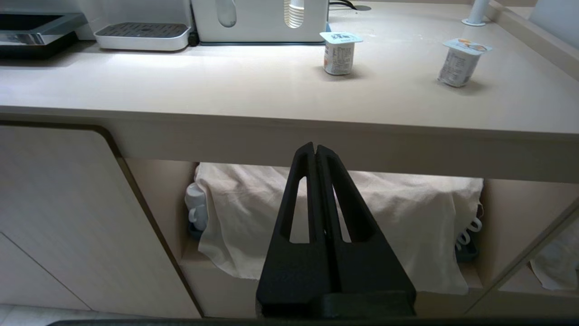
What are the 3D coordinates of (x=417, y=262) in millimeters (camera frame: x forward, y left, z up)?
(746, -324, -244)

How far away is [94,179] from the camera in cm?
55.1

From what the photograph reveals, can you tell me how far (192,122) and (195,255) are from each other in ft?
1.617

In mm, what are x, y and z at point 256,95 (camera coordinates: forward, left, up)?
(479, 56, 115)

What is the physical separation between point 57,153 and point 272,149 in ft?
1.250

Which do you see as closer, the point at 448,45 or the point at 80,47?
the point at 448,45

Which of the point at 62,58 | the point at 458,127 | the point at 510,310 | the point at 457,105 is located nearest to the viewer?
the point at 458,127

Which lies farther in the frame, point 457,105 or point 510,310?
point 510,310

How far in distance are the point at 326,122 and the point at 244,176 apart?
15.64 inches

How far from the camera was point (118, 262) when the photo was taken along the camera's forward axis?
2.558 ft

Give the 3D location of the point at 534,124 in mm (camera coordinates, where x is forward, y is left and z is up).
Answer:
(425, -356, 61)

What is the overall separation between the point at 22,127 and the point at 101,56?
0.207 metres

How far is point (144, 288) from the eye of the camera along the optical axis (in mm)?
884

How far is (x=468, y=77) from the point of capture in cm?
50.0

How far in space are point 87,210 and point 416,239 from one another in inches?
30.07

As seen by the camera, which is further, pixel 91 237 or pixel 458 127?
pixel 91 237

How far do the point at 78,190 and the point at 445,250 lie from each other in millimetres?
838

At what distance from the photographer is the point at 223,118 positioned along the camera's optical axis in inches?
17.26

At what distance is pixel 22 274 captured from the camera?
0.895 m

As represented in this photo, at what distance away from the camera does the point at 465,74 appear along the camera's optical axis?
0.491 m

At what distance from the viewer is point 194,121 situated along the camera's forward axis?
44.7 centimetres

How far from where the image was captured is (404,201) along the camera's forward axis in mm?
720

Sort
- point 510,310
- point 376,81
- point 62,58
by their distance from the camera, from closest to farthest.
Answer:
1. point 376,81
2. point 62,58
3. point 510,310
